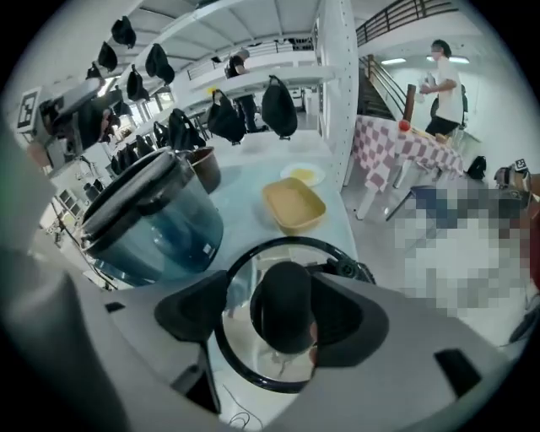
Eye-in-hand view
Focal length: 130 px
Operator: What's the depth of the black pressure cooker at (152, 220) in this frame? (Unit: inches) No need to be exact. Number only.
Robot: 5
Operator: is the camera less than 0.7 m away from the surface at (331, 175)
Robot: Yes.
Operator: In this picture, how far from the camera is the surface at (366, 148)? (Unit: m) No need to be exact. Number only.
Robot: 0.76
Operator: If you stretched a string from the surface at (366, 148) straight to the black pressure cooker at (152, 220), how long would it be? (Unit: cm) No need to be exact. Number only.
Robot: 119
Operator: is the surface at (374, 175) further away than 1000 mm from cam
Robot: No.
